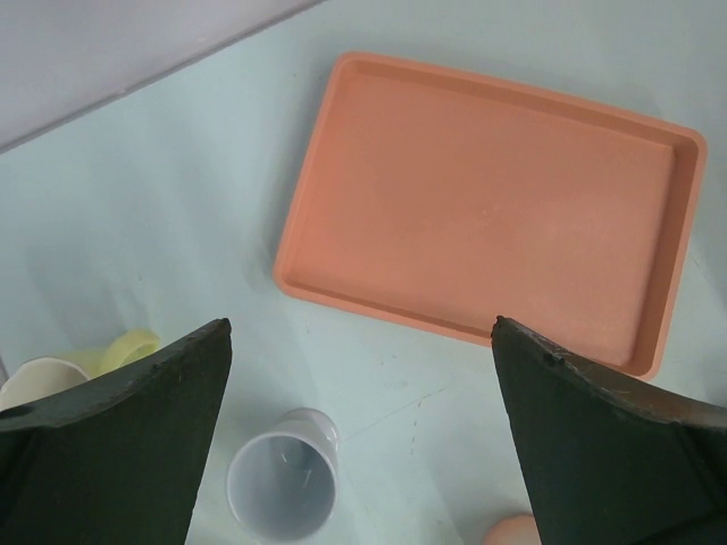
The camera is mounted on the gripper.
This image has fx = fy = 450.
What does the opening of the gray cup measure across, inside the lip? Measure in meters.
0.075 metres.
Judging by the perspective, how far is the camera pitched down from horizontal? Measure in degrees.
87 deg.
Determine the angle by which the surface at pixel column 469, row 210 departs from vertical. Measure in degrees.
89 deg.
